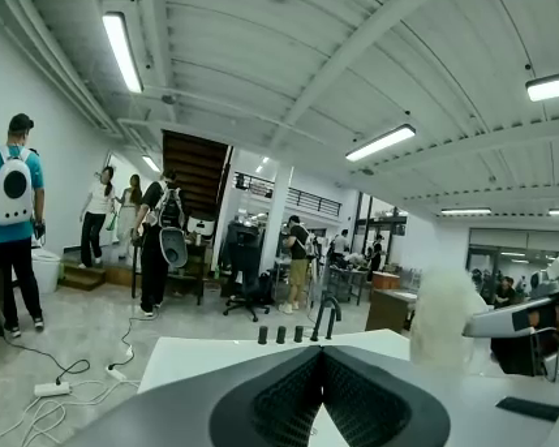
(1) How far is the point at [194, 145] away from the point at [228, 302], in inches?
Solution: 115.6
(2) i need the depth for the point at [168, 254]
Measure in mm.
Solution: 2136
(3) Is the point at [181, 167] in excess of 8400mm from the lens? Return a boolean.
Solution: False
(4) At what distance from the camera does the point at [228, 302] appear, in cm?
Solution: 280.3
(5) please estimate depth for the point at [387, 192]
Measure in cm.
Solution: 437.9
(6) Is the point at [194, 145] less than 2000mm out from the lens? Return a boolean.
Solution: False
